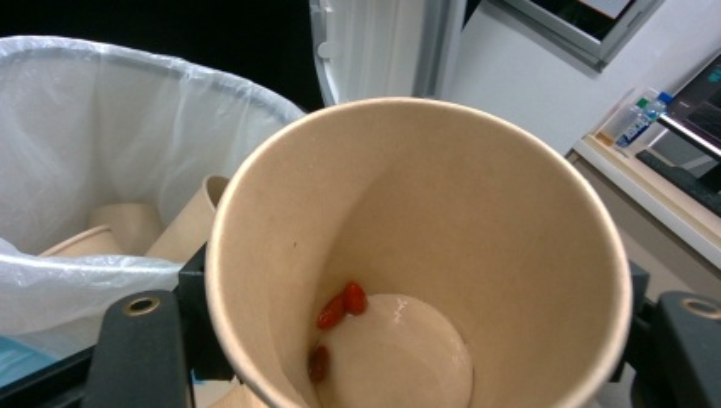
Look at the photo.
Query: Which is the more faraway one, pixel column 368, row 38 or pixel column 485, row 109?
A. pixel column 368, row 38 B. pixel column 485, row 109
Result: B
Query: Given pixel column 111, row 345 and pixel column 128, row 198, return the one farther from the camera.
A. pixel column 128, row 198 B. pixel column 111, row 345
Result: A
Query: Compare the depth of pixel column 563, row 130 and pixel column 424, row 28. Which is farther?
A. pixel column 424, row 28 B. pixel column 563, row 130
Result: B
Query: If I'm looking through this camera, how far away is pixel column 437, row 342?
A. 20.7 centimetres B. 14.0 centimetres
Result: B
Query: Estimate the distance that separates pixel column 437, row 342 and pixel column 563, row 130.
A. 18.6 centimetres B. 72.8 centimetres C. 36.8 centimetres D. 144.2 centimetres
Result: D
